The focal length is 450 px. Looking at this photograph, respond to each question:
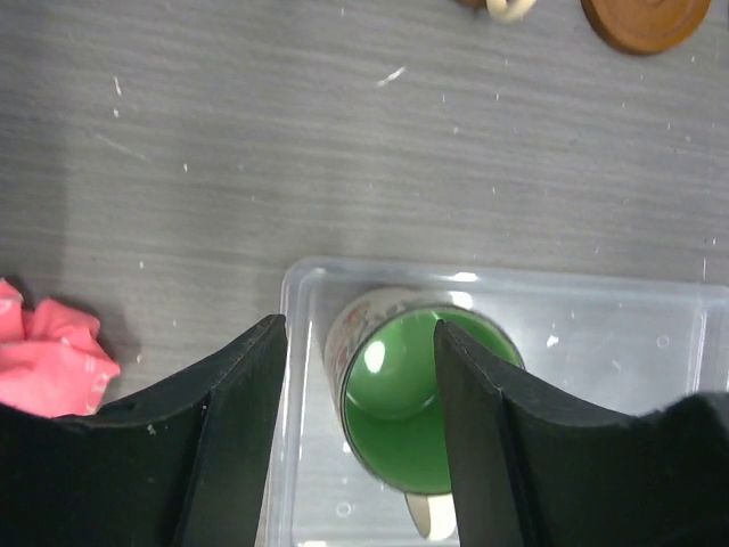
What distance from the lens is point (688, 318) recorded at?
0.384 m

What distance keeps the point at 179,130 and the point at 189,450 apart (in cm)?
28.2

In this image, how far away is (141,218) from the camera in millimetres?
302

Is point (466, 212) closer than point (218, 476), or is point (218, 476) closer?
point (218, 476)

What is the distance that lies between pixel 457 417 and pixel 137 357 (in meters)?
0.268

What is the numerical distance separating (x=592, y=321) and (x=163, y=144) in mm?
355

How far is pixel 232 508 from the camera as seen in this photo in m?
0.092

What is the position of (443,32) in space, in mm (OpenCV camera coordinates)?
(58, -179, 327)

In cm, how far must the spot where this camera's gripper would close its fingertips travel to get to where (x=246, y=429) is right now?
5.7

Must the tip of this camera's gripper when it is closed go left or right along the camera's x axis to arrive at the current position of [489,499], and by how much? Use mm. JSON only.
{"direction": "right", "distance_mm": 26}

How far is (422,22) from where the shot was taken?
0.324 metres

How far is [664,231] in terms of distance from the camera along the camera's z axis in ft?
1.224

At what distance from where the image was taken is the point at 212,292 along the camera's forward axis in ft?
1.031

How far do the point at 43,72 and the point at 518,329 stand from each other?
0.380m

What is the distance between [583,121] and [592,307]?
0.491 ft

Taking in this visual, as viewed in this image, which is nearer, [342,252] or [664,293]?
[342,252]

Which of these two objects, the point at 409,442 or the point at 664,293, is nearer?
the point at 409,442

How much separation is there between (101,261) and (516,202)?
0.996ft

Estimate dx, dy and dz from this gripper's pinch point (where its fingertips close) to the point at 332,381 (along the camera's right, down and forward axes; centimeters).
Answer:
(-1.8, 4.6, 11.7)

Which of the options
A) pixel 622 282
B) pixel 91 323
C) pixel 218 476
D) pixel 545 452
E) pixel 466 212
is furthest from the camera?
pixel 622 282

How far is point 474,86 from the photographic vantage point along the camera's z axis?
1.097 feet

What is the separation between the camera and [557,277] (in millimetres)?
359

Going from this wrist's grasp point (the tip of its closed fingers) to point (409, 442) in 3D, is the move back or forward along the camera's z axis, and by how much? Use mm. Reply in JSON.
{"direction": "forward", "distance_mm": 141}

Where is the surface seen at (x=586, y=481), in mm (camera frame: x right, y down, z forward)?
(27, 25, 55)

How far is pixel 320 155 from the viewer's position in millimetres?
319

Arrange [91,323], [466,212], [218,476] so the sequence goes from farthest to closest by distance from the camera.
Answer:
[466,212], [91,323], [218,476]

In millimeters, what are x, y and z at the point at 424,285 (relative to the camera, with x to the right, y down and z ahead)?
(45, 8, 340)
